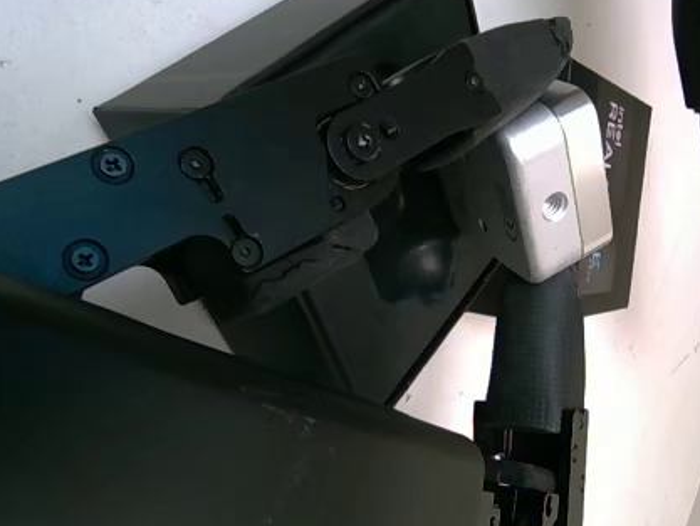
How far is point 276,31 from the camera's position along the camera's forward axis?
0.144 meters

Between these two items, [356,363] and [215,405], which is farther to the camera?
[356,363]

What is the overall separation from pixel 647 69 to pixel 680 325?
0.197m

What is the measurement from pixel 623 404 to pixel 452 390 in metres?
0.198

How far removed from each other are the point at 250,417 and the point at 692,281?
1.561ft

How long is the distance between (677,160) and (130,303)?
1.236ft

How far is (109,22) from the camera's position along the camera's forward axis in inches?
5.56

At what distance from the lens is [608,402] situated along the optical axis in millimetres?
371

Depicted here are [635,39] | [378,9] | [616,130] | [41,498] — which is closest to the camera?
[41,498]

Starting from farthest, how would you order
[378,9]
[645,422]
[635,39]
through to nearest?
[645,422] > [635,39] > [378,9]

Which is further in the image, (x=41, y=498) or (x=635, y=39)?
(x=635, y=39)

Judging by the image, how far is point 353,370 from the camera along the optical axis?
5.78 inches

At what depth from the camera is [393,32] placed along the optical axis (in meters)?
0.142

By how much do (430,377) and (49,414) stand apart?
19.3 cm

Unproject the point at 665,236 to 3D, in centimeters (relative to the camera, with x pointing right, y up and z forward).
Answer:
(20.8, 1.8, 41.3)

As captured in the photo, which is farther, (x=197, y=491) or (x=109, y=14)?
(x=109, y=14)

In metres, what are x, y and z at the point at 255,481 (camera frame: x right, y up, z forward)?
(-0.009, -0.022, 0.067)

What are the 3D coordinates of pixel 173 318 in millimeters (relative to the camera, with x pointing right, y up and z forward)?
(-41, -13, 161)

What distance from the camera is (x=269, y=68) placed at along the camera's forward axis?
0.404ft

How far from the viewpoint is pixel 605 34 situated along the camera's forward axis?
310 millimetres

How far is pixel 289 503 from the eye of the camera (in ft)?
0.228

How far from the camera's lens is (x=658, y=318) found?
41.9 centimetres

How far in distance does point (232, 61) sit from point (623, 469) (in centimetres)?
37.8
